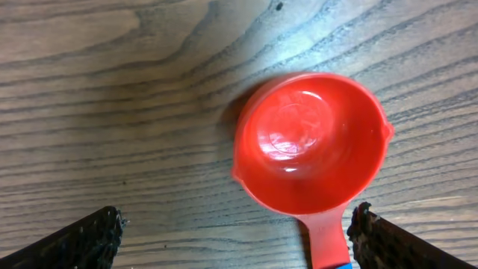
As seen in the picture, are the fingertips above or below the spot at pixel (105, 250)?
above
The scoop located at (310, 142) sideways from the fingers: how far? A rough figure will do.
4 cm to the right
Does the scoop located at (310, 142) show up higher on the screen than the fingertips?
yes
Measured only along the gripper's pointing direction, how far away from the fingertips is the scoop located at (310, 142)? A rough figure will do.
4 cm
